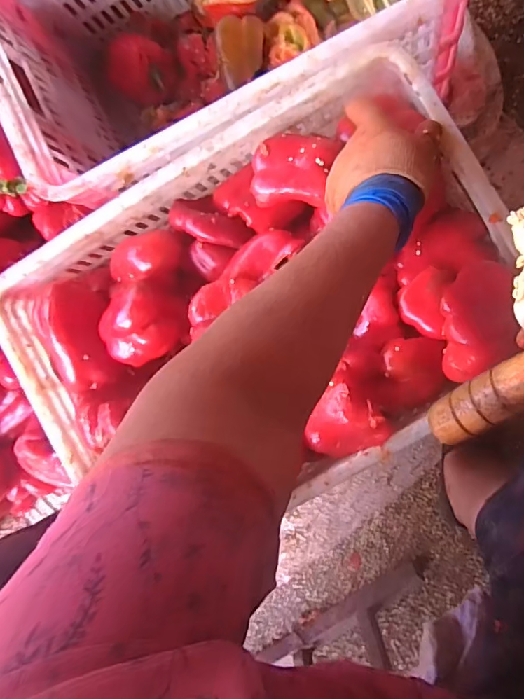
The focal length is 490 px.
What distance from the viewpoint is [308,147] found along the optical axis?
0.48 m

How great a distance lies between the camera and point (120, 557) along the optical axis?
0.20 m

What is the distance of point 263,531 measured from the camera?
243 mm

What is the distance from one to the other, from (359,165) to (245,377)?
233 millimetres

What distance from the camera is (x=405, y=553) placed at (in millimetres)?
742

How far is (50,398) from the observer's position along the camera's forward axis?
57.3 centimetres

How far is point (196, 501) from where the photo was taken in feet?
0.71

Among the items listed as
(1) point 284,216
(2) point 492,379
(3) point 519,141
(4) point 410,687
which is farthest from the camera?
(3) point 519,141

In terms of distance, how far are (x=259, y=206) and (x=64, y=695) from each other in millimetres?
431

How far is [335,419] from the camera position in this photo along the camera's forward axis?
452 millimetres

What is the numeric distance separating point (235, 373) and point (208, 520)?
80 mm

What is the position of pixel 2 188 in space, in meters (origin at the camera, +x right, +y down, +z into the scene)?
(-0.281, -0.184, 0.609)

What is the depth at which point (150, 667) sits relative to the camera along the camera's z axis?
170 millimetres

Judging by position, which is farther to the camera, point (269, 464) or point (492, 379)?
point (269, 464)

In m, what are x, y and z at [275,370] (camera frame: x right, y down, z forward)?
(0.011, 0.011, 0.281)

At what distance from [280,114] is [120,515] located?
1.348 feet

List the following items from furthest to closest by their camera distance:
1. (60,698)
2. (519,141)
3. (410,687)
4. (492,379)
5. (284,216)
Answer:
1. (519,141)
2. (284,216)
3. (410,687)
4. (492,379)
5. (60,698)

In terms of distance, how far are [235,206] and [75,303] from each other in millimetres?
191

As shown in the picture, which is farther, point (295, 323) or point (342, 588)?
point (342, 588)

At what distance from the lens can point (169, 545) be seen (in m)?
0.20

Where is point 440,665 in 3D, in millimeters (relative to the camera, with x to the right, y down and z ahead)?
(179, 309, 473)

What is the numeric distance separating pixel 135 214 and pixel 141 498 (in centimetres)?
40.1

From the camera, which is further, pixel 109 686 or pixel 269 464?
pixel 269 464
